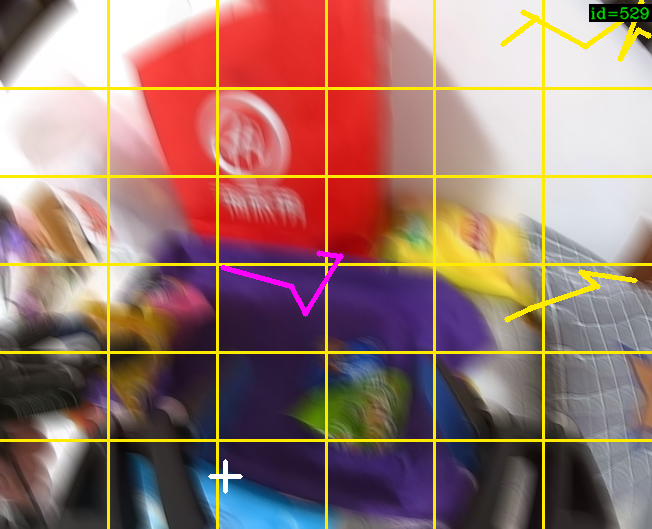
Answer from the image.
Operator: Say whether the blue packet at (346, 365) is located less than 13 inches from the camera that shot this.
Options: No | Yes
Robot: Yes
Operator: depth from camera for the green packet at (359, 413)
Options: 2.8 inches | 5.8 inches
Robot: 5.8 inches
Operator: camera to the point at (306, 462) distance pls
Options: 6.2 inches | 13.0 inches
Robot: 6.2 inches
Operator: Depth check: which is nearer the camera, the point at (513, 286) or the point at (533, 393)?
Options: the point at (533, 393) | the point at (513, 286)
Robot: the point at (533, 393)
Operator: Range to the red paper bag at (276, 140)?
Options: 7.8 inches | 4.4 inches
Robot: 7.8 inches
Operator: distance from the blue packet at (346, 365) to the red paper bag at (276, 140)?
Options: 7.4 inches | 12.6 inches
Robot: 7.4 inches
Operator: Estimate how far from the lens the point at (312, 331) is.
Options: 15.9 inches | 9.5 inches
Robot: 9.5 inches
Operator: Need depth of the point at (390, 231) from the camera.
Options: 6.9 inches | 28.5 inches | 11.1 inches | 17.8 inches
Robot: 11.1 inches
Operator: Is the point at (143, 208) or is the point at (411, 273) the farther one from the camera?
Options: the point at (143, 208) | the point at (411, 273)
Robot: the point at (143, 208)
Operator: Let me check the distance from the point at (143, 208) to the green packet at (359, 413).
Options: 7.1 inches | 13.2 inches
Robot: 13.2 inches
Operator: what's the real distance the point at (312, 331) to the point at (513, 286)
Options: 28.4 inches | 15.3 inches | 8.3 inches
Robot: 8.3 inches
